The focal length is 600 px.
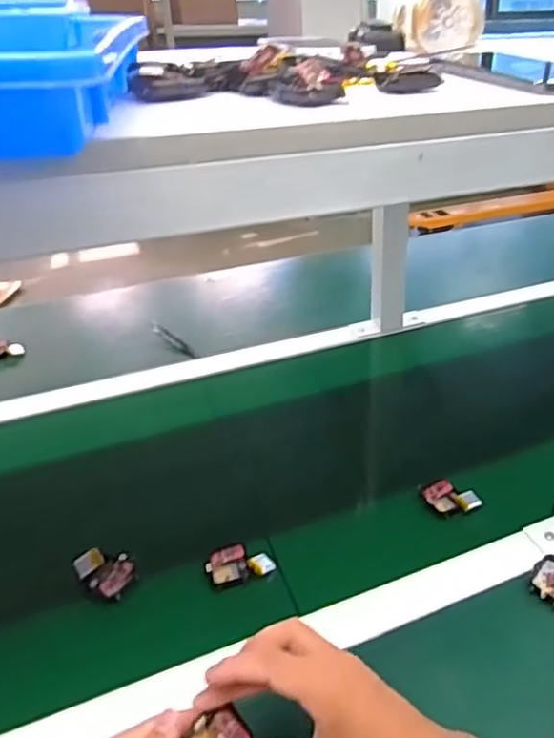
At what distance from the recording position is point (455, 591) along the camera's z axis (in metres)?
0.570

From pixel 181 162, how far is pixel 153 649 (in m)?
0.415

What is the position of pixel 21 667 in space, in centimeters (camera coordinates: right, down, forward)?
(-19.8, 23.4, 54.6)

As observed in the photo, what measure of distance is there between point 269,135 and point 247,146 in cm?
1.6

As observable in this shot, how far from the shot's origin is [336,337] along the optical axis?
3.006ft

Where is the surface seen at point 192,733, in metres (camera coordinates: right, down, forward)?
(-0.048, 0.221, 0.410)

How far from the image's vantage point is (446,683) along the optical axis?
523 millimetres

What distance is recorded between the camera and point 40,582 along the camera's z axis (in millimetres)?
592

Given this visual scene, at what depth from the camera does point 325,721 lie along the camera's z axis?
381 millimetres

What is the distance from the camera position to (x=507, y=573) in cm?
55.9

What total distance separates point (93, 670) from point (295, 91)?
477mm

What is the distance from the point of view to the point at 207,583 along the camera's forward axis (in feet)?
1.907

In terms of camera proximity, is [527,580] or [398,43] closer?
[527,580]

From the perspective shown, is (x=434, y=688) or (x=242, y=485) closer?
(x=434, y=688)

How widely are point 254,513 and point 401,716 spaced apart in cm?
26.8

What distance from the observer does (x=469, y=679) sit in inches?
20.41

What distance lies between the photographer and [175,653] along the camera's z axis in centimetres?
54.6

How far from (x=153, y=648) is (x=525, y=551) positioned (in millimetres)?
343

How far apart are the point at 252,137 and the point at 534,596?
1.476 feet

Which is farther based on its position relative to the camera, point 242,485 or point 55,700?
point 242,485

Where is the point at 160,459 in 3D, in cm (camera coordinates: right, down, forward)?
(-11.4, 8.7, 66.0)
